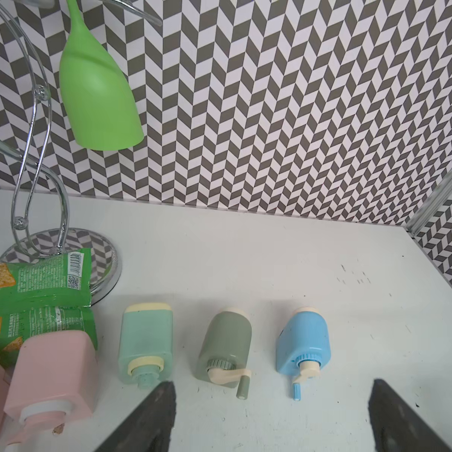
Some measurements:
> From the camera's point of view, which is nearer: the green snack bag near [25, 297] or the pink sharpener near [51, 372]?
the pink sharpener
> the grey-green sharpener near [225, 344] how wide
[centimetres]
5.4 cm
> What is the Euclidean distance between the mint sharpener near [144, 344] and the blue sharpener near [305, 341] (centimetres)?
19.5 cm
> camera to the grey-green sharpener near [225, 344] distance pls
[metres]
0.293 m
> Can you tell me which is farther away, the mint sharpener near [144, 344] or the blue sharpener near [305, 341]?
the blue sharpener
